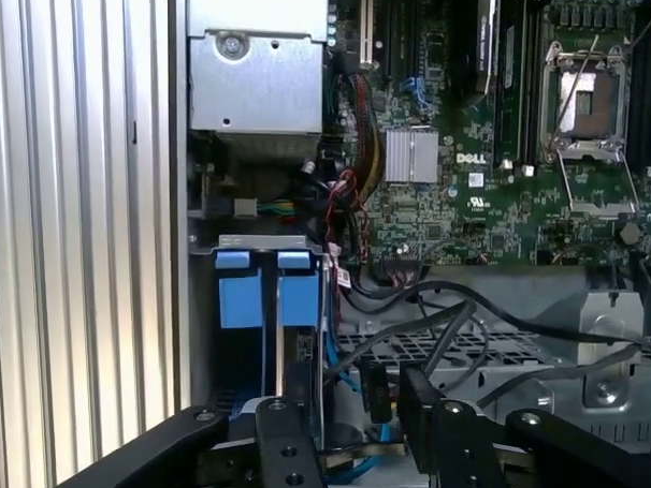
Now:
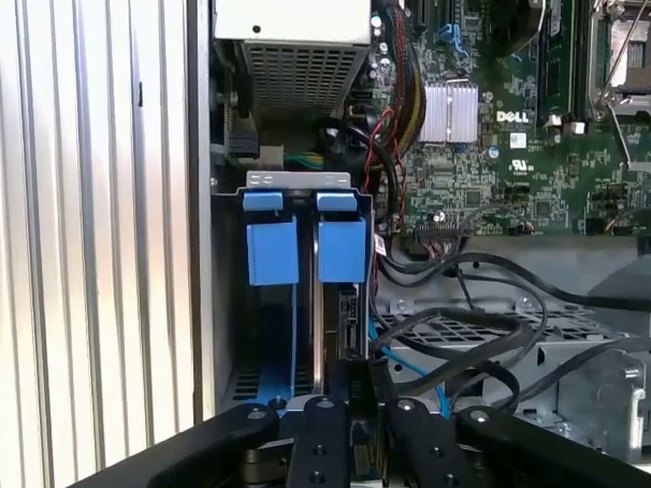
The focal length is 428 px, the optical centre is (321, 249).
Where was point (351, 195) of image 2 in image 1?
[306, 255]
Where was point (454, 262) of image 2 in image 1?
[415, 290]
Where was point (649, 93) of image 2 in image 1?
[595, 138]
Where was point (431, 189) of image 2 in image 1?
[396, 223]
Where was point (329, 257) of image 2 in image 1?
[287, 306]
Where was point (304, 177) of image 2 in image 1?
[267, 239]
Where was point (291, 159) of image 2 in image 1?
[264, 209]
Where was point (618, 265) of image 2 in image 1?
[567, 291]
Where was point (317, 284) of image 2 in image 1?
[279, 326]
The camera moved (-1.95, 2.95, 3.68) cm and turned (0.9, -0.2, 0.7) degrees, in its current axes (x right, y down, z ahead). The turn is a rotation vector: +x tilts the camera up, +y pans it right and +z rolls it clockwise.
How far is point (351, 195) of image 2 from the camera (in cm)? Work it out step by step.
Same point in image 1: (306, 255)
Lens distortion: small
Corrected for the turn = (306, 255) rotated by (-0.9, 0.2, -0.7) degrees = (308, 262)
Shift in y = 262 - 195 = 67 px
Pixels from centre = 262 - 249 = 13 px
Depth = (focal length * move down - pixels from centre * move ahead) / shift = (428 * 2.95 - 13 * 3.68) / 67 = (1262.6 - 47.84) / 67 = 1214.76 / 67 = 18.1 cm
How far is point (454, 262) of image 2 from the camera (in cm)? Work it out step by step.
Same point in image 1: (415, 290)
Lens distortion: small
Corrected for the turn = (415, 290) rotated by (-0.9, 0.2, -0.7) degrees = (417, 296)
Shift in x = 417 - 454 = -37 px
Pixels from centre = 417 - 321 = 96 px
Depth = (focal length * move right - pixels from centre * move ahead) / shift = (428 * (-1.95) - 96 * 3.68) / (-37) = (-834.6 - 353.28) / (-37) = -1187.88 / (-37) = 32.1 cm
